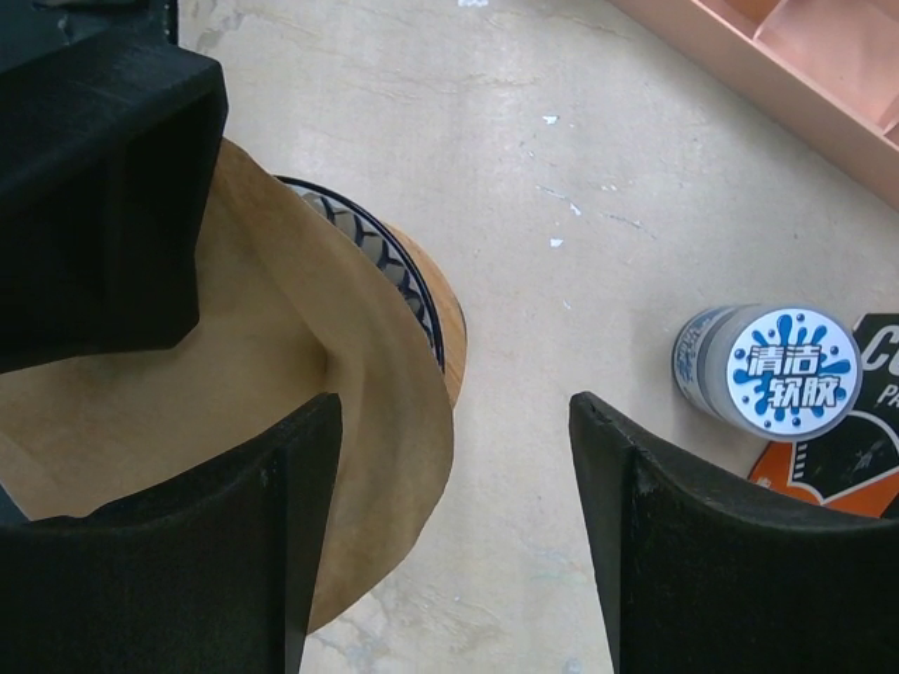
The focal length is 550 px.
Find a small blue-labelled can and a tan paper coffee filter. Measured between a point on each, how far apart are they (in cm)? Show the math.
Small blue-labelled can: at (773, 371), depth ~ 25.2 cm
Tan paper coffee filter: at (61, 450), depth ~ 12.7 cm
Gap in the image plane ~ 23.8 cm
Depth gap = 25.2 - 12.7 = 12.5 cm
Straight-line distance = sqrt(gap in the image plane**2 + depth gap**2) = sqrt(23.8**2 + 12.5**2) = 26.9 cm
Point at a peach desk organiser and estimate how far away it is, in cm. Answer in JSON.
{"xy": [816, 62], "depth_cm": 28.4}
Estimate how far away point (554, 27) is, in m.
0.318
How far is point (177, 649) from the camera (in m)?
0.069
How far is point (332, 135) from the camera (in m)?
0.329
